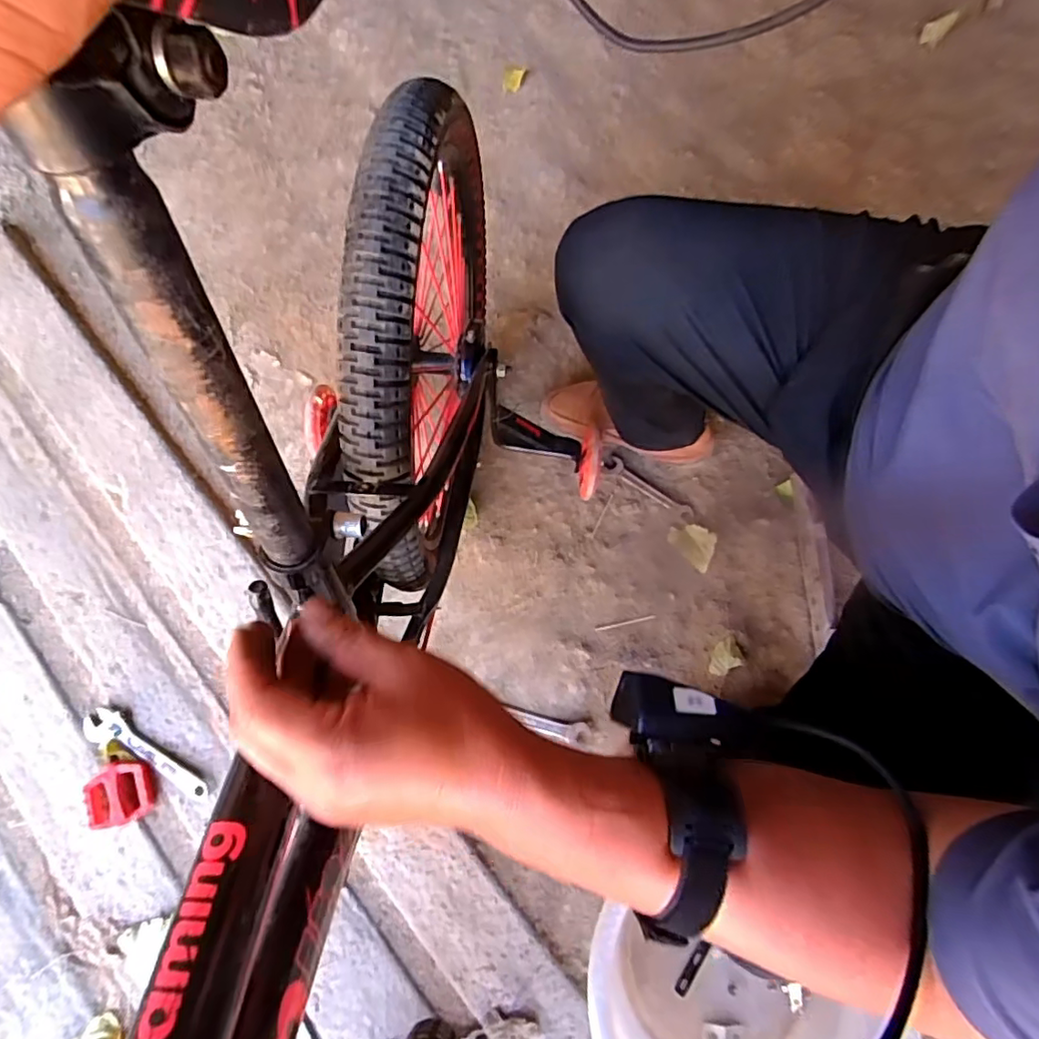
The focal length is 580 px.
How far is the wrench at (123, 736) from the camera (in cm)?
76.5
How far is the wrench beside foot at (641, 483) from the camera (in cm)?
87.6
